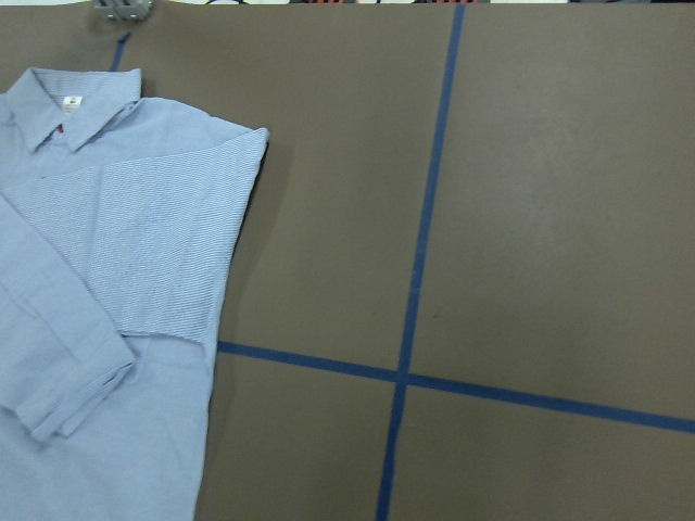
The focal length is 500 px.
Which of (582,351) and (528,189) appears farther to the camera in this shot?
(528,189)

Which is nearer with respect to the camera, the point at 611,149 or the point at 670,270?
the point at 670,270

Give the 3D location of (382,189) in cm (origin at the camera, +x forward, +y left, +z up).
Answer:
(48.7, -3.3, 6.7)

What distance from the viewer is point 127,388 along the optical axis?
0.47m

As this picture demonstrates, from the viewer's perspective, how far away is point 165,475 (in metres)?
0.44

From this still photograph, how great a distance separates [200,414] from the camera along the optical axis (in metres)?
0.45

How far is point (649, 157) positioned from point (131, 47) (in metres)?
0.58

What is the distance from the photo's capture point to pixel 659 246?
421 mm

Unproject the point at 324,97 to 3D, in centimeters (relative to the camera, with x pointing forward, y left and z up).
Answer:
(53.4, 2.6, 17.2)

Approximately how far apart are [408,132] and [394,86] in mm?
59

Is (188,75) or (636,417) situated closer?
(636,417)

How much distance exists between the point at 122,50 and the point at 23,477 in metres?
0.48

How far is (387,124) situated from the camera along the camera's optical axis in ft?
1.67

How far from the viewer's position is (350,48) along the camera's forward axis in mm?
548

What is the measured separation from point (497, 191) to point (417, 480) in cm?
26.1

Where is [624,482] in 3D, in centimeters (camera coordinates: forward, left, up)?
(37.2, -20.6, -16.7)

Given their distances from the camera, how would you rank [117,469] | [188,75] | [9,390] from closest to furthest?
[117,469]
[9,390]
[188,75]

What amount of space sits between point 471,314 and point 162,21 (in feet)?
1.67

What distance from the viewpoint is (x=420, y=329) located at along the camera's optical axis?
43.7 cm

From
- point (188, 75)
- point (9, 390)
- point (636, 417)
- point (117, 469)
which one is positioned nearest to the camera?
point (636, 417)

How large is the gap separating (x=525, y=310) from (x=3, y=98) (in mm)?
665

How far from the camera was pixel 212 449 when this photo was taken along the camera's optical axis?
1.441ft

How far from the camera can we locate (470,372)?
1.371 feet
